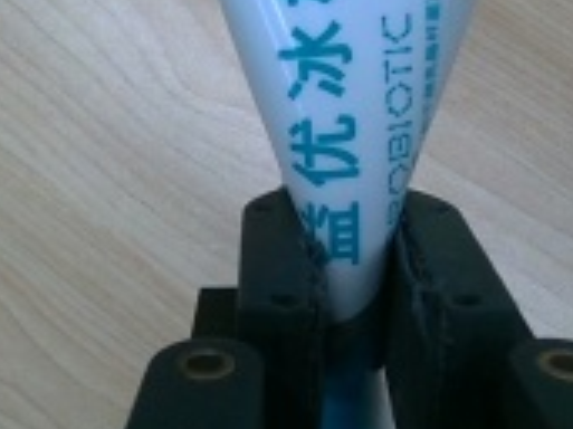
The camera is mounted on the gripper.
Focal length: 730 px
lens-to-surface at [407, 420] distance	3 in
farther from camera (the toothpaste tube at [346, 1] vs the surface at [517, 286])	the surface at [517, 286]
the surface at [206, 423] or the surface at [500, 92] nearer camera	the surface at [206, 423]
distance camera to the surface at [299, 51]	3 in
the surface at [407, 310] depth (from camera)	3 in
est. distance the surface at [407, 310] to the surface at [246, 420]	1 in
dist the toothpaste tube at [346, 1] to the surface at [500, 92]	6 in
